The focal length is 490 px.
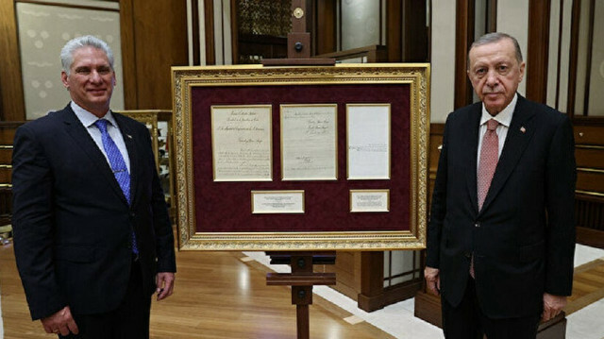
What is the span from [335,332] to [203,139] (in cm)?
190

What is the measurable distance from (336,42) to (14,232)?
479 centimetres

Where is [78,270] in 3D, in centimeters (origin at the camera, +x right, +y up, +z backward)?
(-67, -30, -147)

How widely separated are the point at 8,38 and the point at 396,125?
17.9ft

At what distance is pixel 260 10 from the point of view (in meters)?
6.73

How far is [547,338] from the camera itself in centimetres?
251

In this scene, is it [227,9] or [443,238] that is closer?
[443,238]

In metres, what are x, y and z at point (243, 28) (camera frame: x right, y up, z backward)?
(-0.79, 1.91, -6.60)

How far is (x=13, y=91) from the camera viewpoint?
5480 millimetres

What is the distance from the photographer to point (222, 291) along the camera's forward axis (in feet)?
12.1

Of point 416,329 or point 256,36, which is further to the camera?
point 256,36

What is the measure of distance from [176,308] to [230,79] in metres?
2.34

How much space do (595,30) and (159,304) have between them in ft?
16.5

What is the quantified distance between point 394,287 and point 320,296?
550 mm

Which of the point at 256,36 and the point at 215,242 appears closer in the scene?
the point at 215,242

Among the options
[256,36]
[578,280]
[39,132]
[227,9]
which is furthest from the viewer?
[256,36]

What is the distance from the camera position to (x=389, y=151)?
151 centimetres

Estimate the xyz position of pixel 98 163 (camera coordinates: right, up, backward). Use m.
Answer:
(-0.61, 0.02, -1.46)

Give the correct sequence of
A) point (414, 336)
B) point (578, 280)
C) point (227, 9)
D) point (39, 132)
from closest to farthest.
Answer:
1. point (39, 132)
2. point (414, 336)
3. point (578, 280)
4. point (227, 9)

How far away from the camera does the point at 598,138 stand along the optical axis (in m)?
4.93

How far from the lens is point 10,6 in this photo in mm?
5359

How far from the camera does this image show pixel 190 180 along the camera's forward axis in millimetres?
1522

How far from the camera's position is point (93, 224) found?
1.46 metres
